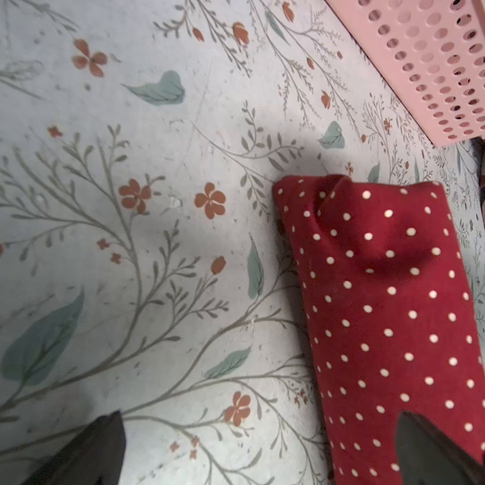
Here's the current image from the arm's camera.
Q: What direction, left or right, puts the gripper in line with the dotted cloth @ [372, 236]?
A: right
Q: In gripper-forward terms, how far away is the dotted cloth @ [372, 236] from the tips?
A: ~64 mm
Q: What up/down adjustment of the end effector, in its own frame, centers it on the dotted cloth @ [372, 236]?
A: up by 37 mm
